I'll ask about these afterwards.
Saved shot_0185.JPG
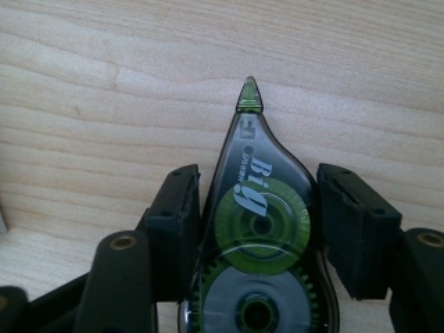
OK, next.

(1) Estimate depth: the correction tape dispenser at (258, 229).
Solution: 0.084m.
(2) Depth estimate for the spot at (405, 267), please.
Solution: 0.060m.
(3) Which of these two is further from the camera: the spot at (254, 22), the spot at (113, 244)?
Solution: The spot at (254, 22).
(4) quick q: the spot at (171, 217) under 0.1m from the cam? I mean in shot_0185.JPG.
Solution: Yep.
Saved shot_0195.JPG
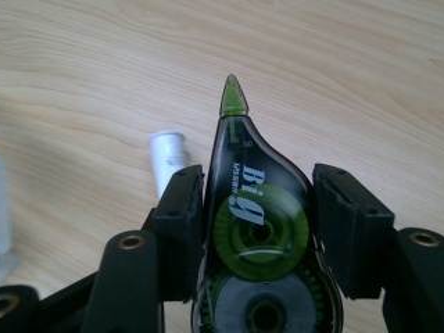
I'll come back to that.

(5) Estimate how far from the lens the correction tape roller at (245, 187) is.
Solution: 0.092m.
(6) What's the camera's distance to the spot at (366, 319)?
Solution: 0.182m.
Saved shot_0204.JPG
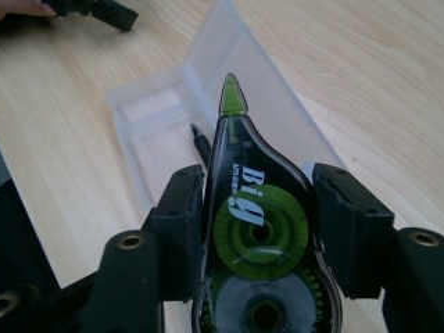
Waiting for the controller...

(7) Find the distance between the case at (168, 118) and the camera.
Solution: 0.269m.
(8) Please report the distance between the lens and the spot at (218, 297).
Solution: 0.089m.
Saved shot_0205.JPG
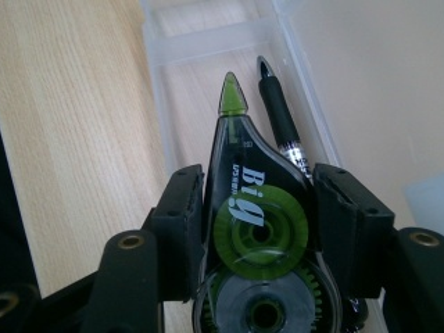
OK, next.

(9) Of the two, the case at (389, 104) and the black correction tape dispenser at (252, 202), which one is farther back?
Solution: The case.
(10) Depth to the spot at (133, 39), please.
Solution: 0.183m.
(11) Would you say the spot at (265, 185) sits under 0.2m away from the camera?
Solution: Yep.
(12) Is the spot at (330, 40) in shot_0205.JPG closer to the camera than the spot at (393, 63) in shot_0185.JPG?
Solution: Nope.
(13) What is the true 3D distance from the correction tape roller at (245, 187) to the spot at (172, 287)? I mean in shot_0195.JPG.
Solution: 0.035m.
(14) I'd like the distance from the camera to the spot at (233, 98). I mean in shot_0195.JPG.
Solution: 0.097m.
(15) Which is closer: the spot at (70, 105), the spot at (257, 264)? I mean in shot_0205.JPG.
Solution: The spot at (257, 264).
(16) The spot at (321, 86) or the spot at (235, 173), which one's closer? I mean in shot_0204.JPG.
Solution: The spot at (235, 173).
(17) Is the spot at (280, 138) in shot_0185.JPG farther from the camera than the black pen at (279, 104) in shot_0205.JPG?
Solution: Nope.
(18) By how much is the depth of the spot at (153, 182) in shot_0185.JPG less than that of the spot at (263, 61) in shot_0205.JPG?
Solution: 0.051m.
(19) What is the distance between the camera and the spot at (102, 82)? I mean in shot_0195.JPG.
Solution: 0.256m.
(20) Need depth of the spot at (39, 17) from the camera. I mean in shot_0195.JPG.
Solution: 0.288m.
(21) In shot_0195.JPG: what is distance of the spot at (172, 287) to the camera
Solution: 0.074m.
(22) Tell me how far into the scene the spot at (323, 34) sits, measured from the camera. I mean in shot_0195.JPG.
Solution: 0.274m.
